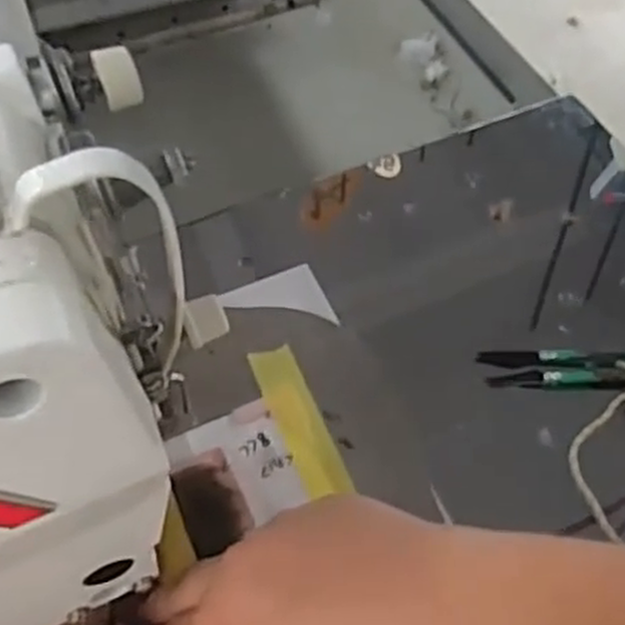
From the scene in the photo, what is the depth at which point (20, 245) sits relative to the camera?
8.30 inches

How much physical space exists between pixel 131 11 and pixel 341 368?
32.0 centimetres

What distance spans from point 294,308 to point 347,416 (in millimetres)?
81

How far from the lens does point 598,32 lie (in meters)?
0.670

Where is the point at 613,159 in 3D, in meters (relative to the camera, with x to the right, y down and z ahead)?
(0.227, -0.116, 0.565)

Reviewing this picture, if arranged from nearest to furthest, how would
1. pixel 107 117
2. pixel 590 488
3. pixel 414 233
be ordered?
pixel 590 488 < pixel 414 233 < pixel 107 117

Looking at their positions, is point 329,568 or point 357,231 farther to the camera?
point 357,231

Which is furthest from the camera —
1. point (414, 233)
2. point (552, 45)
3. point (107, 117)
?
point (552, 45)

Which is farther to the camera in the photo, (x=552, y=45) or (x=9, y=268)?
(x=552, y=45)

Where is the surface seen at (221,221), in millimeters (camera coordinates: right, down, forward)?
(-60, -62, 537)

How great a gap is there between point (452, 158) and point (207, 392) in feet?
0.801

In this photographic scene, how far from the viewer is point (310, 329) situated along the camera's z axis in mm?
493

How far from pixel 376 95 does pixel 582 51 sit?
201mm

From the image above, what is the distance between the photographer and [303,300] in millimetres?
503

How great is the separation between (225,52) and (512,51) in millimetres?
247

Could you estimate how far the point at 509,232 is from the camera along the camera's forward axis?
52.3 centimetres

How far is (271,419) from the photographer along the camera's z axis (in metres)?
0.457

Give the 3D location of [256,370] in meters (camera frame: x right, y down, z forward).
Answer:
(-0.032, 0.033, 0.474)

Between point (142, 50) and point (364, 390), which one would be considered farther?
point (142, 50)

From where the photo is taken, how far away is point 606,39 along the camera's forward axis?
66.5 cm

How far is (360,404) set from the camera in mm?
462

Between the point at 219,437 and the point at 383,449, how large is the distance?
0.091 meters

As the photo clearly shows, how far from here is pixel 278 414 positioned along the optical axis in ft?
1.502
